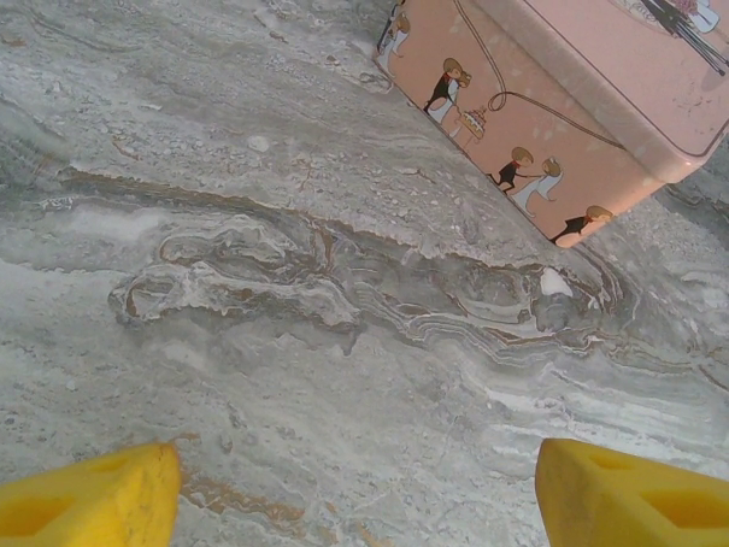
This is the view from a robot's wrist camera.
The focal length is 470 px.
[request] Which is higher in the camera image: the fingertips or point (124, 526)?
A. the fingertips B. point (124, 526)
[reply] A. the fingertips
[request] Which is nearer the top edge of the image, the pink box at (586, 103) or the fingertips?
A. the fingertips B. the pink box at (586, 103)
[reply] B. the pink box at (586, 103)
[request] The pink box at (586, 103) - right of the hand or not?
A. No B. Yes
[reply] B. Yes
